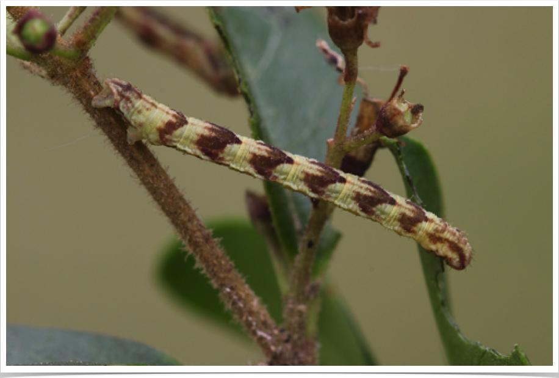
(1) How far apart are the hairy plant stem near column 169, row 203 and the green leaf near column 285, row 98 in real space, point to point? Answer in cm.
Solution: The distance from the hairy plant stem near column 169, row 203 to the green leaf near column 285, row 98 is 1.3 centimeters.
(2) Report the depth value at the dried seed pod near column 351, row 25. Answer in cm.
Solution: The estimated depth of the dried seed pod near column 351, row 25 from the camera is 3.2 centimeters.
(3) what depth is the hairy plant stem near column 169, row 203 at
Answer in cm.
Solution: Relative to the camera, the hairy plant stem near column 169, row 203 sits at a depth of 3.4 centimeters.
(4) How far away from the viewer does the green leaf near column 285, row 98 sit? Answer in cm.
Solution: The depth of the green leaf near column 285, row 98 is 4.5 centimeters.
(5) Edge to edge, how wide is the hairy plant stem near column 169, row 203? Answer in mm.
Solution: A grasp on the hairy plant stem near column 169, row 203 requires a jaw opening of about 1 millimeter.
